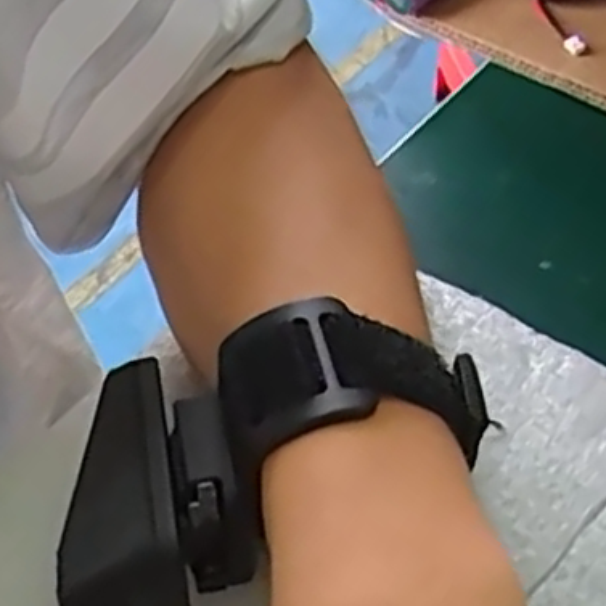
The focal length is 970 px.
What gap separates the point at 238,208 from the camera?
257 mm

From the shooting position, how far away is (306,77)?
301 mm

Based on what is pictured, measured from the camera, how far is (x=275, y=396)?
8.35 inches

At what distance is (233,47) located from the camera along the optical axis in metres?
0.27

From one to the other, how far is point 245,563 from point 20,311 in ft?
0.44

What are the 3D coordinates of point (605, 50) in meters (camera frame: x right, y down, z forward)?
(0.118, -0.098, 0.372)

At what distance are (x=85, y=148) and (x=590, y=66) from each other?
206 millimetres

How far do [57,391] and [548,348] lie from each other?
0.593 feet

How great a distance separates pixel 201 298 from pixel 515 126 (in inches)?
6.64

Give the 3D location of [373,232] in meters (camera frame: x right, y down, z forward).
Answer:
(0.019, -0.019, 0.265)

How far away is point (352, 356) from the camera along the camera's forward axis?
0.21 meters

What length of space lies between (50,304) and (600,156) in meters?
0.20

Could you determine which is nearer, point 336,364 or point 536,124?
point 336,364

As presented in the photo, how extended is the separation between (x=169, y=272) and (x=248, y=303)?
0.120 ft

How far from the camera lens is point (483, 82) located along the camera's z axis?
1.265ft

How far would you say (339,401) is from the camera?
8.19 inches

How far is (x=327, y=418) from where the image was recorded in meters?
0.21

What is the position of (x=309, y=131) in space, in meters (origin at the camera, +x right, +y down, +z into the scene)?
(0.002, -0.050, 0.281)

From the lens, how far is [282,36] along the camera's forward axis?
29.0 centimetres
